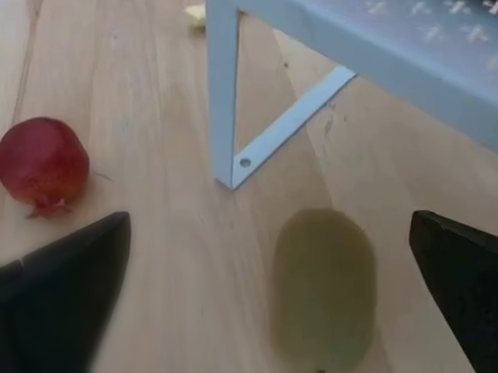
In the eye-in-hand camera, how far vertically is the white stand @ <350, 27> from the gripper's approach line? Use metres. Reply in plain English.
Moving 0.053 m up aligns it.
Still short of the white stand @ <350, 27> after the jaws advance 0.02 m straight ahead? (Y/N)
N
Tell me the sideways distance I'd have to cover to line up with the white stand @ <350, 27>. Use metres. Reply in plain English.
About 0.020 m to the right, I think.
